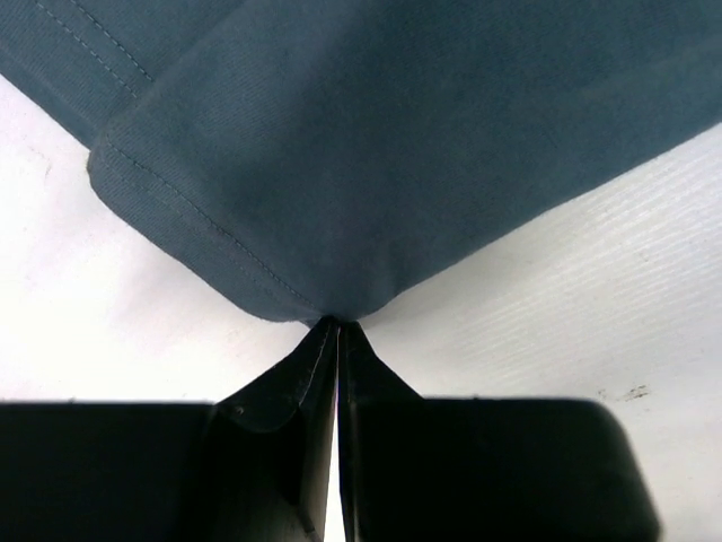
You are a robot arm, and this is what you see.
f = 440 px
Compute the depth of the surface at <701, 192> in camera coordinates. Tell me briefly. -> The surface at <701, 192> appears at a camera distance of 4.3 in.
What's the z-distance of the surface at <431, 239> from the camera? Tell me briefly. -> The distance between the lens and the surface at <431, 239> is 4.8 in.
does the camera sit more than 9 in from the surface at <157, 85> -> no
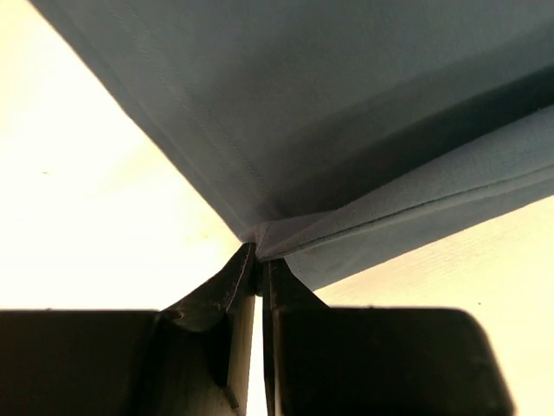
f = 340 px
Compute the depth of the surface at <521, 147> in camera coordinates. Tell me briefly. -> The surface at <521, 147> appears at a camera distance of 6.0 in.
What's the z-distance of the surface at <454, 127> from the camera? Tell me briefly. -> The distance between the lens and the surface at <454, 127> is 6.1 in.
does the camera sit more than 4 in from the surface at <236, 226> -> yes
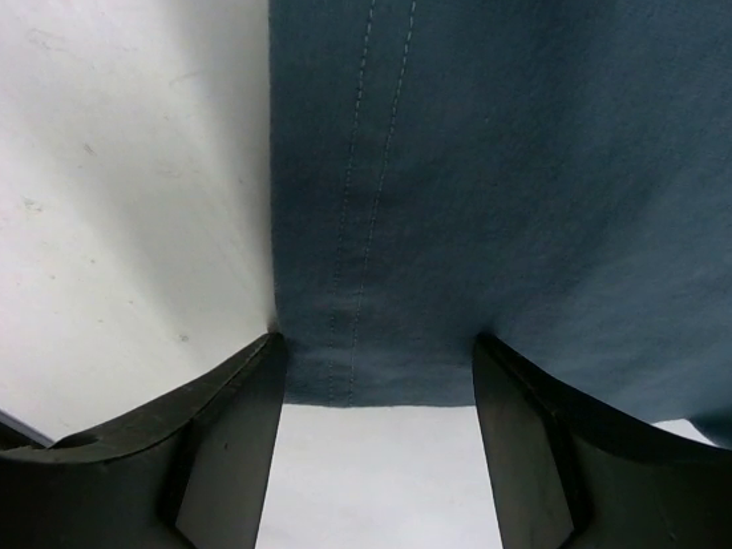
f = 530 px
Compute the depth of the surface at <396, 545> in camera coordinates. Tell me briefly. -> The surface at <396, 545> appears at a camera distance of 12.4 in.
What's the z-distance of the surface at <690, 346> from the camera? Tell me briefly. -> The distance between the lens and the surface at <690, 346> is 5.5 in.
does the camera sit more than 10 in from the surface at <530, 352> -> no
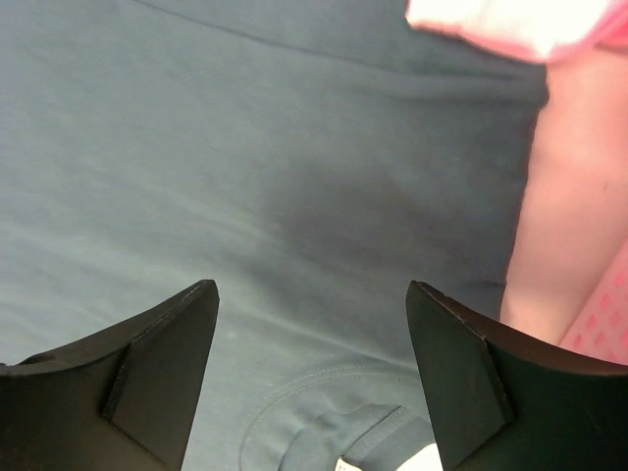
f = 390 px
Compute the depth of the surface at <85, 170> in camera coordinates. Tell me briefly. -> The surface at <85, 170> appears at a camera distance of 7.2 in.
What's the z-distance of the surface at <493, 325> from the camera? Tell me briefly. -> The distance between the lens and the surface at <493, 325> is 3.7 in.
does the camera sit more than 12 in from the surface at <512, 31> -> no
